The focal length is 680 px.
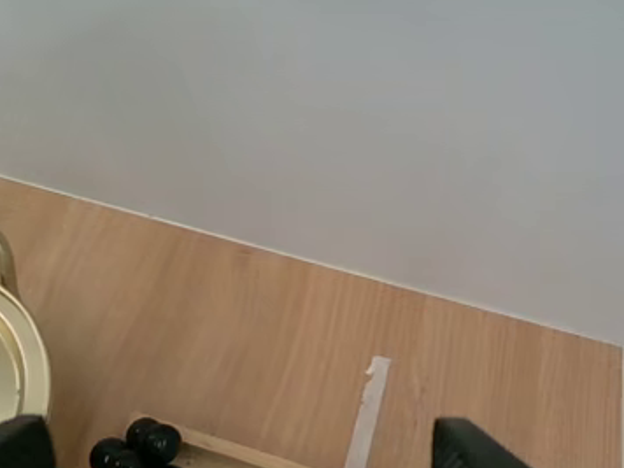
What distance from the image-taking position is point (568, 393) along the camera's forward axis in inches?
17.09

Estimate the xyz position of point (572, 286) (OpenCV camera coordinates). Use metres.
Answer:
(0.165, 0.033, 0.426)

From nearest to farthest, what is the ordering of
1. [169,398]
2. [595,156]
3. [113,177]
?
[595,156], [169,398], [113,177]

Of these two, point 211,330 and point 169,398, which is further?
point 211,330

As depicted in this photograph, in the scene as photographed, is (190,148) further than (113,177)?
No

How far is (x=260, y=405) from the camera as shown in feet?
1.361

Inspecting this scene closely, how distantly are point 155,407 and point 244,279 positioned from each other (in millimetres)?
108

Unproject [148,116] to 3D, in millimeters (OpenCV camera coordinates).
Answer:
(-99, -71, 416)

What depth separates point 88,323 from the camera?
44.2cm

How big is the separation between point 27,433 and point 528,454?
365 millimetres

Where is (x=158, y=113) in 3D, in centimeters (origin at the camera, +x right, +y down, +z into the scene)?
(-9.2, -7.2, 41.1)

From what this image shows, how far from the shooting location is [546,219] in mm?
387

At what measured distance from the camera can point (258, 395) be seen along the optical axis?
420mm

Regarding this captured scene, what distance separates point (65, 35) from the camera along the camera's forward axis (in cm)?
38.2

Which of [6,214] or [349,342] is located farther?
[6,214]

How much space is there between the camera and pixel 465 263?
1.439 feet

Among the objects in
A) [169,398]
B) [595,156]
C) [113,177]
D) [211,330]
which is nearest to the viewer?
[595,156]

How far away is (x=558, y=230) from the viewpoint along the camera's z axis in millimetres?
392

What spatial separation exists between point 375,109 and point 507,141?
70 mm

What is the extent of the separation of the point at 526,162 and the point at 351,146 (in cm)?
9.6

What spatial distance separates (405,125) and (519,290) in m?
0.151

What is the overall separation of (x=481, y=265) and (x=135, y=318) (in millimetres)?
228

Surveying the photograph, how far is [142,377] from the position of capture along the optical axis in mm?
421
